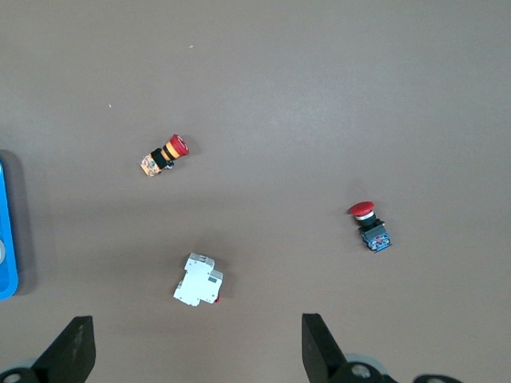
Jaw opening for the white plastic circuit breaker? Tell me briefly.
Best guess: 59 millimetres.
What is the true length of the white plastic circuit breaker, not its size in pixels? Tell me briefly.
Around 83 millimetres long.
